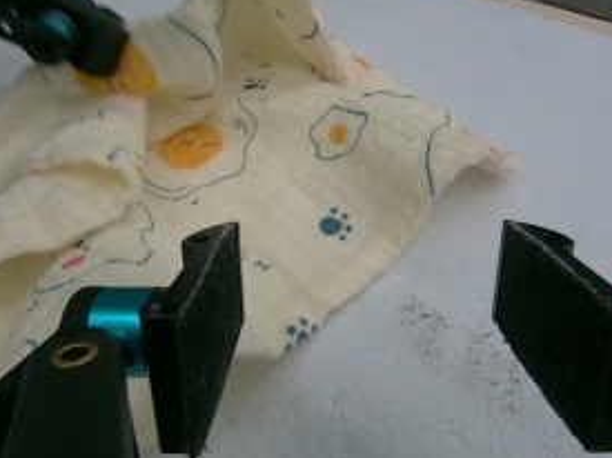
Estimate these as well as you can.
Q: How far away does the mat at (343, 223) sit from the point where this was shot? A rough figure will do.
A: 21cm.
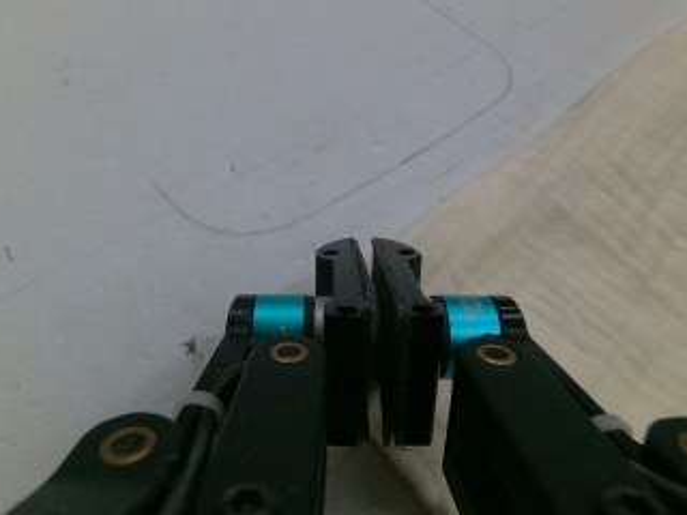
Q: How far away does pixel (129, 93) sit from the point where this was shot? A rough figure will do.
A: 16cm.
